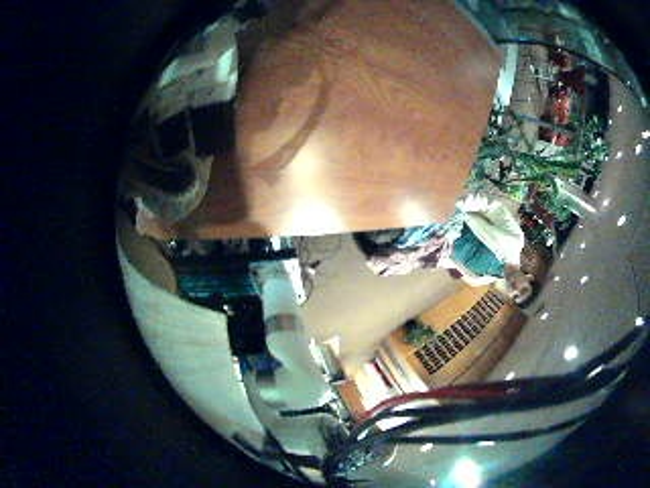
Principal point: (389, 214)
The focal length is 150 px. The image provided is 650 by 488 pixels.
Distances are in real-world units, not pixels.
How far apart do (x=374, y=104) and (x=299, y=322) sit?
1.522 ft

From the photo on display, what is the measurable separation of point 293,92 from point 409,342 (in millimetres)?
4993

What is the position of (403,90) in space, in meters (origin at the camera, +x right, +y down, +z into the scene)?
(0.024, -0.224, 0.226)

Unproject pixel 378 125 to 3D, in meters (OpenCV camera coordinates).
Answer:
(-0.020, -0.156, 0.242)

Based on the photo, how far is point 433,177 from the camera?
37.7 centimetres

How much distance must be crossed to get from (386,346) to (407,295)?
8.898ft

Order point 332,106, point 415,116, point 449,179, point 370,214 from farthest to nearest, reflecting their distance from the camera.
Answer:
point 449,179 → point 370,214 → point 415,116 → point 332,106

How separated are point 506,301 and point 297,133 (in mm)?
6675

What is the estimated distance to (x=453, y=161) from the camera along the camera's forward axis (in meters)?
0.386

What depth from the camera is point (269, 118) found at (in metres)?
0.153

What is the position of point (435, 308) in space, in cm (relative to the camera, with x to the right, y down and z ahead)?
(146.0, 297.6, 430.0)

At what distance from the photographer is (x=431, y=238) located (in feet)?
2.268

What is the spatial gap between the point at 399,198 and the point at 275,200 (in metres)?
0.254

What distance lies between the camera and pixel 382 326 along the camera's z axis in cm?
311.6

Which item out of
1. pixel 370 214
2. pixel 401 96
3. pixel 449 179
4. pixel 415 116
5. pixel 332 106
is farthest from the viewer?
pixel 449 179

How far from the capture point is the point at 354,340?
2.808m

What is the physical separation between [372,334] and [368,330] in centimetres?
48.0

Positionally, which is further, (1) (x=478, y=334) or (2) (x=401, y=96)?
(1) (x=478, y=334)

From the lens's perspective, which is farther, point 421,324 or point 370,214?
point 421,324

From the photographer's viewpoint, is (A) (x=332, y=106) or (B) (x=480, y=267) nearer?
(A) (x=332, y=106)

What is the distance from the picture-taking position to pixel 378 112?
0.231 meters

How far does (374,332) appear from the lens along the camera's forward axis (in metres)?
3.104

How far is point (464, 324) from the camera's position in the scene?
392.4cm
